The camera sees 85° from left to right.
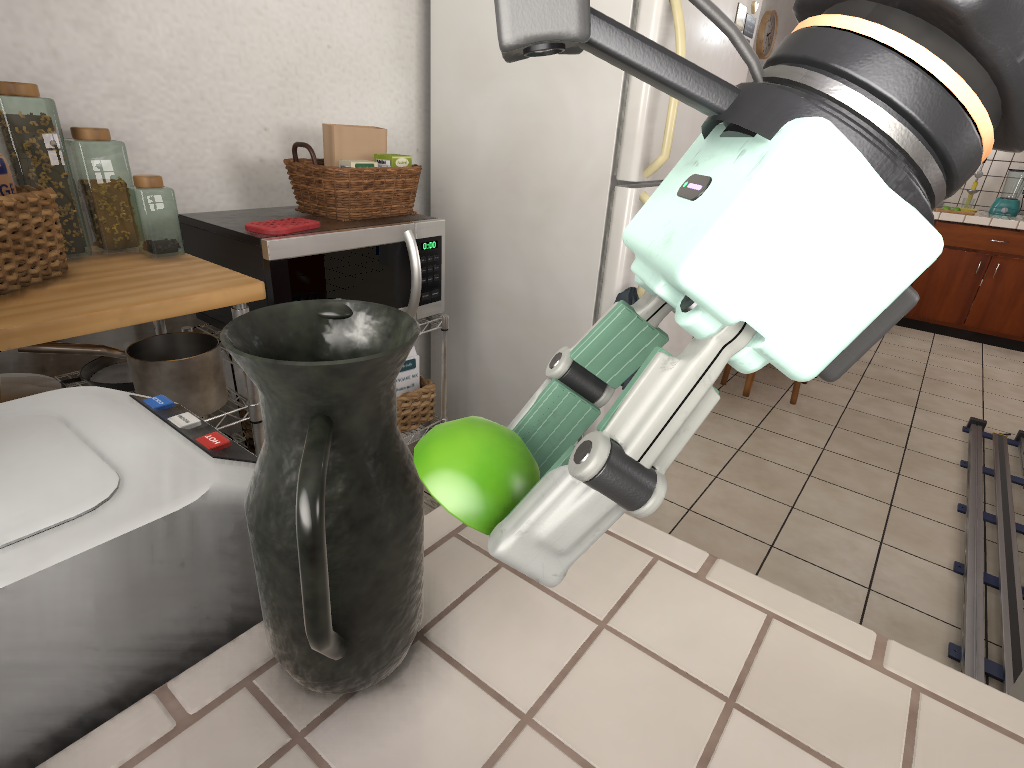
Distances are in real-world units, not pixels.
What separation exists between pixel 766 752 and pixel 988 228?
505.6cm

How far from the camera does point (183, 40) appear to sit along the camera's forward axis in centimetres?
126.2

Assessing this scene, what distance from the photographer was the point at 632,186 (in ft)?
4.993

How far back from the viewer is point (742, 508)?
2179 mm

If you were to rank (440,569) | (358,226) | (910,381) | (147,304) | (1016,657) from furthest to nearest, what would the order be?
(910,381)
(1016,657)
(358,226)
(147,304)
(440,569)

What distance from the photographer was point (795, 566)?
6.227ft

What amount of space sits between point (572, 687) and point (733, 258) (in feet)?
1.291

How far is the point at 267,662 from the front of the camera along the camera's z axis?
43.4 centimetres

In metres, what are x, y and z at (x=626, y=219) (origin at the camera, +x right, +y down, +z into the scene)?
(0.312, -0.448, 1.524)

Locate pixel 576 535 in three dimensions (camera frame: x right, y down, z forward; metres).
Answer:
(0.019, 0.046, 0.168)

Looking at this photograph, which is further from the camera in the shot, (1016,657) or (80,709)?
(1016,657)

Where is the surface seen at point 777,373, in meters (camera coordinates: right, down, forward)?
(1.652, -0.065, 3.480)

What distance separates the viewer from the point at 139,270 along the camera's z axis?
1.056 meters

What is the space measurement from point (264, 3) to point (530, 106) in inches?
28.00

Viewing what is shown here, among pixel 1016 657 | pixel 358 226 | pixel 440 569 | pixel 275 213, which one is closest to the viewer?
pixel 440 569

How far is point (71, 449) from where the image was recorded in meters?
0.463

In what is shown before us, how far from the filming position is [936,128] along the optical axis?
131 millimetres

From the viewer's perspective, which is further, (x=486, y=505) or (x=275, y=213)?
(x=275, y=213)

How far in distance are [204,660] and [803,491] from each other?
238.1 centimetres

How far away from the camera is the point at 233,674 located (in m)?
0.422

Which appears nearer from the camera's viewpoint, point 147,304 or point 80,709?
point 80,709

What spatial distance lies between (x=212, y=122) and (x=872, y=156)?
158.3 cm

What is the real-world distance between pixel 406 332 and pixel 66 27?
4.202 ft
